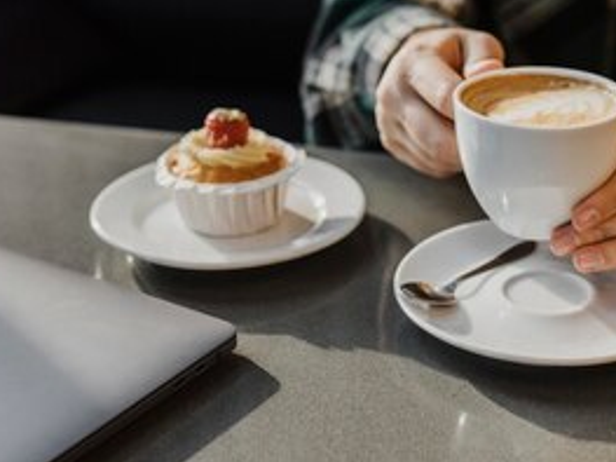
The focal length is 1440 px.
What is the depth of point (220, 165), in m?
0.90
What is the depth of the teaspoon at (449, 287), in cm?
82.3
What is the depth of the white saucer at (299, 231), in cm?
91.4
